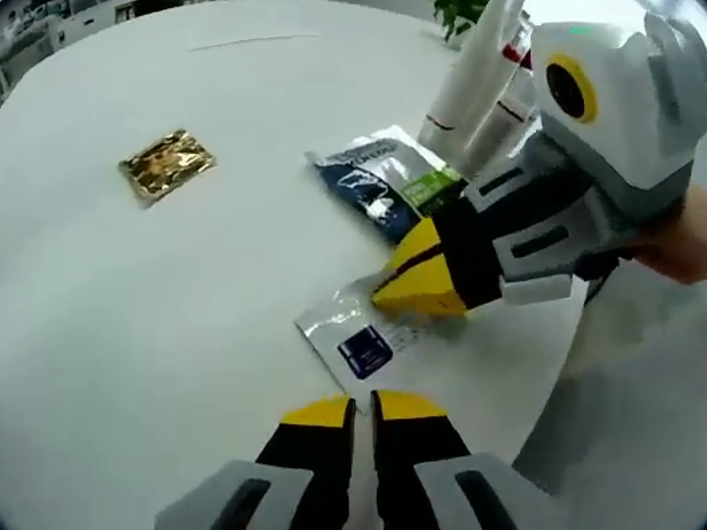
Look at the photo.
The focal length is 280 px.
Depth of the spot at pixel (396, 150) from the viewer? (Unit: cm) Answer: Approx. 23.3 centimeters.
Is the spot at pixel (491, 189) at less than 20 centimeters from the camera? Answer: Yes.
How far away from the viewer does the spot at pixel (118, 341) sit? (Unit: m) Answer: Approx. 0.105 meters.
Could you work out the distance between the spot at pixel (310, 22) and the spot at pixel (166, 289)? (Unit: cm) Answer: Approx. 65.9 centimeters.
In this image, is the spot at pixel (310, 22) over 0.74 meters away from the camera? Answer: No.
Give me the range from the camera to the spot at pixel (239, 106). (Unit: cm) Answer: Approx. 22.1 centimeters.
